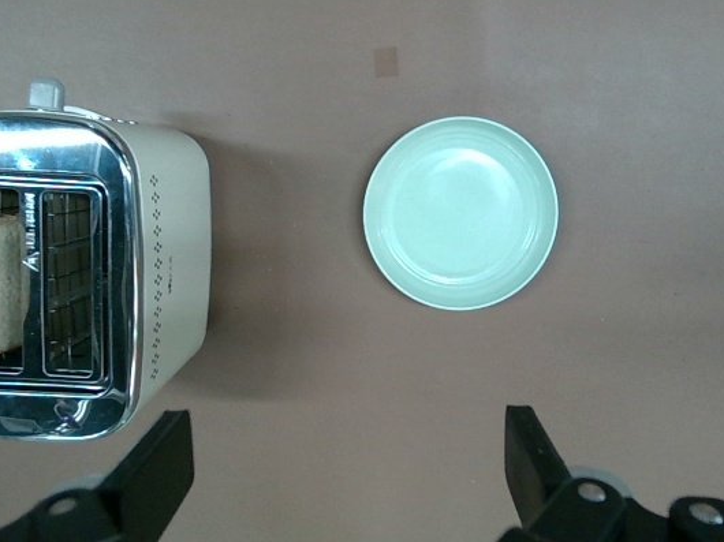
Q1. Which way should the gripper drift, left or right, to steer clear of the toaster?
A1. right

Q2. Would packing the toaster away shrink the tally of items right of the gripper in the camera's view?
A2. no

